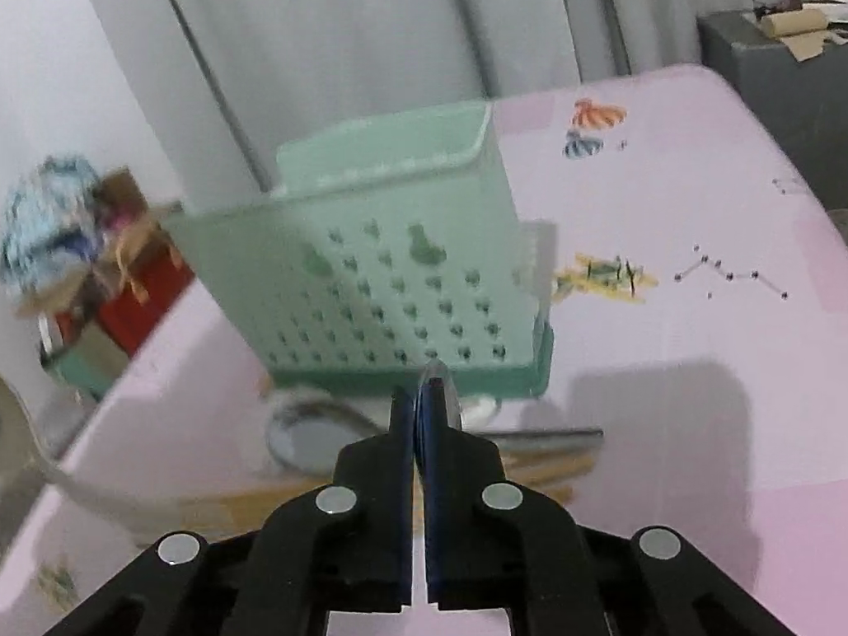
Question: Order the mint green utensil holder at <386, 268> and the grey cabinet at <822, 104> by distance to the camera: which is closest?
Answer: the mint green utensil holder

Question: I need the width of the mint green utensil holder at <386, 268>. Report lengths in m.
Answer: 0.156 meters

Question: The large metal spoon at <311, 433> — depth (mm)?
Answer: 260 millimeters

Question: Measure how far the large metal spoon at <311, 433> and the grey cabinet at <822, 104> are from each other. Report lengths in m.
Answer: 1.083 meters

